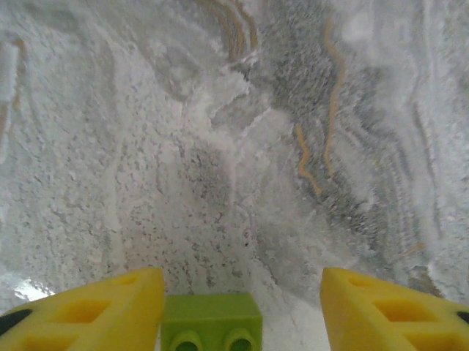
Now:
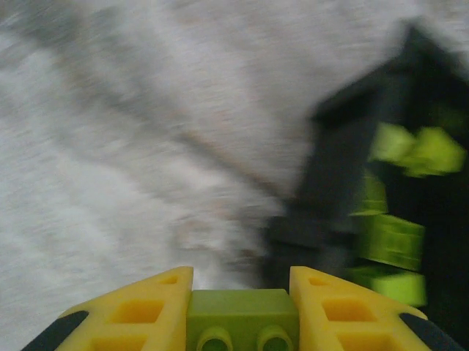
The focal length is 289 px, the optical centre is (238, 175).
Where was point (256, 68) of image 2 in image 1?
out of view
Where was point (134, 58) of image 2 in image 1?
[389, 152]
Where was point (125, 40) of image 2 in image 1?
[386, 122]
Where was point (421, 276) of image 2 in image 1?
out of view
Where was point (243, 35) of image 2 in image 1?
out of view
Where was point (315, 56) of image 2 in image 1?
out of view
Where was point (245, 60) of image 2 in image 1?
out of view
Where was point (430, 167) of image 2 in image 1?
out of view
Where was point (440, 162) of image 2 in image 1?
out of view
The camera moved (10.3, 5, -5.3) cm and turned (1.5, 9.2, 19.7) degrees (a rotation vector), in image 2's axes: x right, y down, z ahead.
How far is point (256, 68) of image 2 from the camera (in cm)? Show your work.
Same point in image 1: out of view, so can't triangulate
Depth ≈ 20.6 cm
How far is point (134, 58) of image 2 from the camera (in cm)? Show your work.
Same point in image 1: (389, 152)
Lens distortion: small
With the camera's turn undone = (389, 152) rotated by (-1.5, -9.2, -19.7) degrees = (321, 122)
Shift in x = 321 - 134 = 187 px
Pixels from centre = 321 - 238 = 83 px
Depth = (focal length * move right - pixels from centre * move ahead) / shift = (289 * 10.3 - 83 * (-5.3)) / 187 = (2976.7 - (-439.9)) / 187 = 3416.6 / 187 = 18.3 cm
